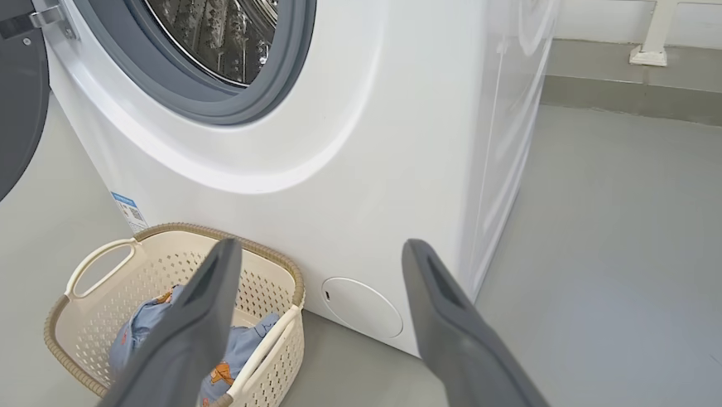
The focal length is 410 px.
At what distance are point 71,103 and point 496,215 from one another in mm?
567

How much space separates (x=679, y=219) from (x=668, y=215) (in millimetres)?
14

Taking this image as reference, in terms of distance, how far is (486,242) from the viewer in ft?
1.57

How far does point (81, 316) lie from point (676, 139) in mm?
1036

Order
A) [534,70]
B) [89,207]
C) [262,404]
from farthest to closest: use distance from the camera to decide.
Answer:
[89,207] → [534,70] → [262,404]

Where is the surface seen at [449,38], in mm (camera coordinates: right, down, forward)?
(52, -98, 249)

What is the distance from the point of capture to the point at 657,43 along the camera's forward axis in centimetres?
90.0

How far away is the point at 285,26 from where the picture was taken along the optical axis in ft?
1.01

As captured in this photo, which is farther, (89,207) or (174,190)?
(89,207)

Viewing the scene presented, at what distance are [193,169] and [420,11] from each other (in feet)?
1.12

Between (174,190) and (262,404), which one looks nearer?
(262,404)

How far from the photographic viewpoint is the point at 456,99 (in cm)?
27.1

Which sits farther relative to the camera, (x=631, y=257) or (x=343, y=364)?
(x=631, y=257)

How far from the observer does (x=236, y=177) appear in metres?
0.46

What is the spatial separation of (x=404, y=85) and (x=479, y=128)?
0.190 ft

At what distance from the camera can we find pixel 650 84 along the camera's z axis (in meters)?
0.87

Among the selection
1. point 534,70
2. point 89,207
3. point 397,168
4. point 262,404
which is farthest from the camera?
point 89,207

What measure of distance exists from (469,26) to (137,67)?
1.187 feet

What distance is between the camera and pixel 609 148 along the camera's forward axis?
83.4cm

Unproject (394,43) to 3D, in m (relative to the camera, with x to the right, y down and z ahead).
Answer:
(0.021, -0.103, 0.265)

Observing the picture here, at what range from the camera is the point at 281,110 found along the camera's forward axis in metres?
0.37

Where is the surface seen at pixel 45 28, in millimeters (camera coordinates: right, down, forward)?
(-362, -202, 420)

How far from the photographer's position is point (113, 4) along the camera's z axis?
41.5 cm
